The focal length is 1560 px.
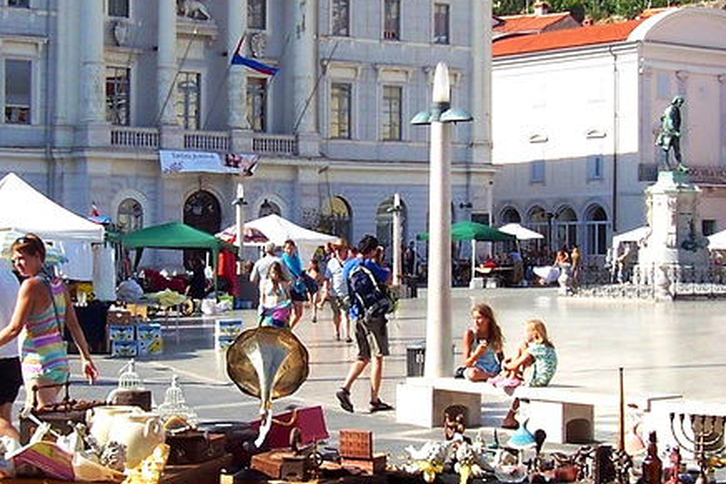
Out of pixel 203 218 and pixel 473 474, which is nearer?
pixel 473 474

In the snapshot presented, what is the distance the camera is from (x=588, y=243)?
6338cm

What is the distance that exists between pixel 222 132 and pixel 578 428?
37717 millimetres

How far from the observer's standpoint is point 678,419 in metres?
9.63

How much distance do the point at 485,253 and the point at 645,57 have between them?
10954 millimetres

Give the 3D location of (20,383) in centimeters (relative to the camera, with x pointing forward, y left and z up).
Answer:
(1074, 239, -99)

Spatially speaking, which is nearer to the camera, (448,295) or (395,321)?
(448,295)

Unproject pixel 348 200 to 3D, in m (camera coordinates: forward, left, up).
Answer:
(53.32, 0.50, 1.42)

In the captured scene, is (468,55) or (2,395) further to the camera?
(468,55)

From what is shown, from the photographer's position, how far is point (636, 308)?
3870cm

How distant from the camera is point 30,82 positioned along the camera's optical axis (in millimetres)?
47903

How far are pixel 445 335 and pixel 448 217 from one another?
1.22m

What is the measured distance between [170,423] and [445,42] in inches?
1966

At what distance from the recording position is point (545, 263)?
6210 centimetres

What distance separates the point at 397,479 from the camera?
23.5ft

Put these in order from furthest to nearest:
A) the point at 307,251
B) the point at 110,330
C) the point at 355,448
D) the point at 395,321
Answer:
the point at 307,251, the point at 395,321, the point at 110,330, the point at 355,448

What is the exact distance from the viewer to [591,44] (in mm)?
63930

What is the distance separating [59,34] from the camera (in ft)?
157

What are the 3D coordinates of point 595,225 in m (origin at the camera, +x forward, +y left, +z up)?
(63.35, -9.33, 0.66)

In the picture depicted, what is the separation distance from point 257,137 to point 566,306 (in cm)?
1482

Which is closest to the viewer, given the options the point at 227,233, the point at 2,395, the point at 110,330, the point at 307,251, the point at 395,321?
the point at 2,395

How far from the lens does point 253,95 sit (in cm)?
5155

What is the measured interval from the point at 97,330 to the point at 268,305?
755cm
